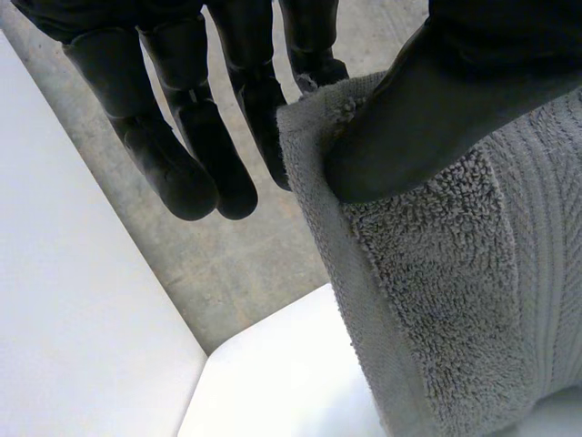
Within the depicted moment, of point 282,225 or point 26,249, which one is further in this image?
point 282,225

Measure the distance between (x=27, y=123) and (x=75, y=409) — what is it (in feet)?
1.28

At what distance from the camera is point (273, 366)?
0.44 metres

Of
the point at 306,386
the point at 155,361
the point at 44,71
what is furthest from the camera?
the point at 44,71

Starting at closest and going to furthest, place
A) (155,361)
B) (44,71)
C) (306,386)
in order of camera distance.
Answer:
(306,386) → (155,361) → (44,71)

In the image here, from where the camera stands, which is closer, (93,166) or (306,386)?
(306,386)

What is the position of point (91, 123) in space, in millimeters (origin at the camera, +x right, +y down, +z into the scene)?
(-331, -162, 586)

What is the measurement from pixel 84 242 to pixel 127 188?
0.510 ft

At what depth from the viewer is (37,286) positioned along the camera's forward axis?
0.36 metres

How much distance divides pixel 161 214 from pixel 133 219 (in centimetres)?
4.9

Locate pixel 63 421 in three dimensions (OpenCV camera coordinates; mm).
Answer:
(-200, 175, 309)

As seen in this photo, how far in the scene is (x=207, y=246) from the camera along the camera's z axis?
61.7cm

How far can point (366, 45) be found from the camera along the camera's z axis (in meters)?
0.59

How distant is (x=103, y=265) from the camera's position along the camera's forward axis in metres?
0.48

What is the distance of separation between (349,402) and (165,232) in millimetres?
430

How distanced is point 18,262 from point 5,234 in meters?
0.03

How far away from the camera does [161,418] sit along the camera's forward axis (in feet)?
1.38

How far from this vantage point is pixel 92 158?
0.59 metres

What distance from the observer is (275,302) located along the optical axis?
2.073ft

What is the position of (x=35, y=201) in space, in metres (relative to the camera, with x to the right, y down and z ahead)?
(-0.308, -0.024, 0.426)

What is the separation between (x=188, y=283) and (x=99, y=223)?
0.580 feet

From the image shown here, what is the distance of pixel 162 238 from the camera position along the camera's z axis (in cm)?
61.2

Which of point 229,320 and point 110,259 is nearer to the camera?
point 110,259
